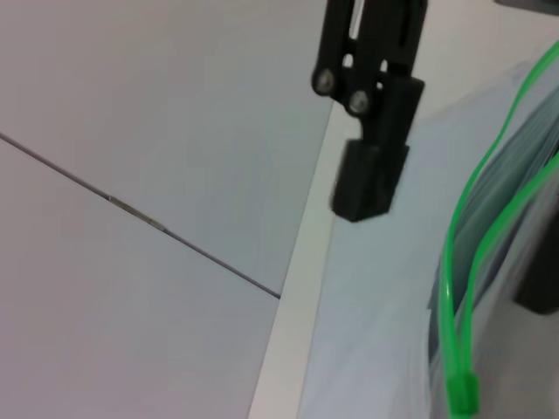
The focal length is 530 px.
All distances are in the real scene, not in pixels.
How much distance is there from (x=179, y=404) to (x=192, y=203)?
0.150m

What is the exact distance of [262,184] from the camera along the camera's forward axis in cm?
47.6

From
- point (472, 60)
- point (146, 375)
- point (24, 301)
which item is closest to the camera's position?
point (24, 301)

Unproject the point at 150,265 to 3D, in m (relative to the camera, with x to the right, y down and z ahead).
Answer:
(-0.090, 0.039, 0.390)

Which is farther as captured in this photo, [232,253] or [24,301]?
[232,253]

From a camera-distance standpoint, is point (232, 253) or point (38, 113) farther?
point (232, 253)

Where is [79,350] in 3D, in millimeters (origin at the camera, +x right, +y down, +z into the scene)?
(-125, 90, 346)

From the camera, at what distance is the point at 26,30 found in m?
0.356

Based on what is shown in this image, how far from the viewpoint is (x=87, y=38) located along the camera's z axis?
0.385 metres

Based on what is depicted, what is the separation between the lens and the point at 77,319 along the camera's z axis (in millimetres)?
348

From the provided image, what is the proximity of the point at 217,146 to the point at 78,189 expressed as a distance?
0.416 feet

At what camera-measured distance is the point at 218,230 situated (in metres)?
0.435

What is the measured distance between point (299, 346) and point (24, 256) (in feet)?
0.679

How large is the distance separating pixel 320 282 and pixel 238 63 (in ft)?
0.686

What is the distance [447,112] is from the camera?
41.6 cm

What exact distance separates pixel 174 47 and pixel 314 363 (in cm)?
27.2

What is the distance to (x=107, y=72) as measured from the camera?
15.40 inches

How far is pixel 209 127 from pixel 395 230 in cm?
17.5

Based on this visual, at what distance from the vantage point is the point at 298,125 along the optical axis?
0.523 meters

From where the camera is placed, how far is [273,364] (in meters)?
0.427

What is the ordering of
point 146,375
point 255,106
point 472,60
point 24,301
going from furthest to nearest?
point 255,106, point 472,60, point 146,375, point 24,301

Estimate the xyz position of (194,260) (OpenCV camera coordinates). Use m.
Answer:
(-0.062, 0.038, 0.415)

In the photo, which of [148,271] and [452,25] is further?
[452,25]
